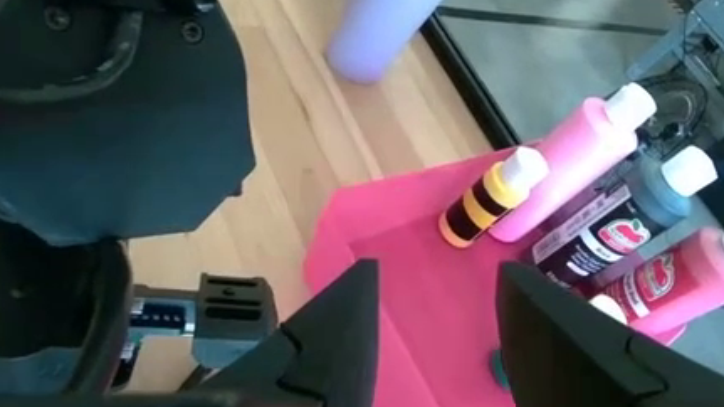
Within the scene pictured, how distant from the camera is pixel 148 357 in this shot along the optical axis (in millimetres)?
294

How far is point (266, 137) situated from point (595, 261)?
26.6 cm

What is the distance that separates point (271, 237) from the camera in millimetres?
368

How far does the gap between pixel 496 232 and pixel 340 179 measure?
14.1cm

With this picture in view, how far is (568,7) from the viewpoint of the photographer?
3173 mm

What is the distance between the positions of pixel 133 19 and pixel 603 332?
4.32 inches

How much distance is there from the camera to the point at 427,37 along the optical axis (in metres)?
0.59

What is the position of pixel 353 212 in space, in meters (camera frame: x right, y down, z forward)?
(-0.005, 0.006, 0.356)

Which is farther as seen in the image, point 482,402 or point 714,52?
point 714,52

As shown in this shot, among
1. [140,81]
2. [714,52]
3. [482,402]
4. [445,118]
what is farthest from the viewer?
[714,52]

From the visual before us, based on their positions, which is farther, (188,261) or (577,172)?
(577,172)

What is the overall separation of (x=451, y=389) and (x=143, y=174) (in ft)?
0.94

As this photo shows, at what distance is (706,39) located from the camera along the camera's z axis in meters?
2.87

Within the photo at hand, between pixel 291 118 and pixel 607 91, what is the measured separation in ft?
8.92

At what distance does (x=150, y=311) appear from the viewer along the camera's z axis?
0.24 m

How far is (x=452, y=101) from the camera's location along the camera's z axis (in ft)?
1.80

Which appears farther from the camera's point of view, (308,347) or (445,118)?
(445,118)

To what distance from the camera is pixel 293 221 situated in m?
0.38

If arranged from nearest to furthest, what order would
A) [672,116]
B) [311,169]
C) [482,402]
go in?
[482,402] → [311,169] → [672,116]

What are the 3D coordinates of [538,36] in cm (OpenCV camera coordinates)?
(91.9, -87.0, 276.5)

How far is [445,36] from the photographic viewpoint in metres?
0.59

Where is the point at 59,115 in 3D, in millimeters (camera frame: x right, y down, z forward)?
(-64, -19, 119)

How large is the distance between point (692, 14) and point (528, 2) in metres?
0.85
